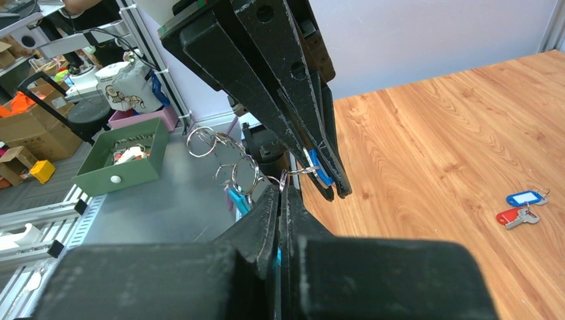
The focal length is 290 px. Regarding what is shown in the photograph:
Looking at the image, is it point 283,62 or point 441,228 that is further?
point 441,228

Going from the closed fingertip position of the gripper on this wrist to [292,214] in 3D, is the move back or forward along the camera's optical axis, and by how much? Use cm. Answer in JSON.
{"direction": "back", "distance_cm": 4.8}

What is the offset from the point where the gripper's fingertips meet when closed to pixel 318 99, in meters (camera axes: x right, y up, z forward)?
(0.030, 0.054, 0.027)

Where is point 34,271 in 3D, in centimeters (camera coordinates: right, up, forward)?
(-48.5, -22.4, 56.0)

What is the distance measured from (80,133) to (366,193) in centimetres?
161.4

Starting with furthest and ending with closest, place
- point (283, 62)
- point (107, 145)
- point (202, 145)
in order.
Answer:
1. point (107, 145)
2. point (202, 145)
3. point (283, 62)

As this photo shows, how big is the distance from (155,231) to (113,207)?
0.16 m

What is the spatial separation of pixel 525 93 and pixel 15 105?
10.517ft

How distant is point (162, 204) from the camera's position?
623mm

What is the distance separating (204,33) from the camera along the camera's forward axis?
0.13 meters

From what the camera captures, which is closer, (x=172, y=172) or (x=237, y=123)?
(x=172, y=172)

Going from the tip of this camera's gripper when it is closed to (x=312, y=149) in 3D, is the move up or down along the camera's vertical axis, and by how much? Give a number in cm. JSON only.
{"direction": "up", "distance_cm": 2.3}

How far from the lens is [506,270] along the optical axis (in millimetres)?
382

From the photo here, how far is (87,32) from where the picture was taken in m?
0.65

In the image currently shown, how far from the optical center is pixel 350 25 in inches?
27.49

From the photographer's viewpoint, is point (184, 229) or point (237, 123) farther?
point (237, 123)

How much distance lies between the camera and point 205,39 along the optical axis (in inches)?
5.02

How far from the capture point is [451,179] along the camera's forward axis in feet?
1.67

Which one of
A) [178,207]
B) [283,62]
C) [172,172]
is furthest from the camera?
[172,172]

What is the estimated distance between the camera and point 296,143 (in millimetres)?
160

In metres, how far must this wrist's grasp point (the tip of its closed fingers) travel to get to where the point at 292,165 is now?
0.47

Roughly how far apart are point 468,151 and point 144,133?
31.53 inches

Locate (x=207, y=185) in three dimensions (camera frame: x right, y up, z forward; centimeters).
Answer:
(-16.1, -5.9, 63.9)

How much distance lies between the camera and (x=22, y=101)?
2.35 m

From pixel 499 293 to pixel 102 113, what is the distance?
1.68 metres

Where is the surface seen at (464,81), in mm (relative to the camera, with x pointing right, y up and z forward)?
(468, 196, 717)

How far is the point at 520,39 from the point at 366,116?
48.1 cm
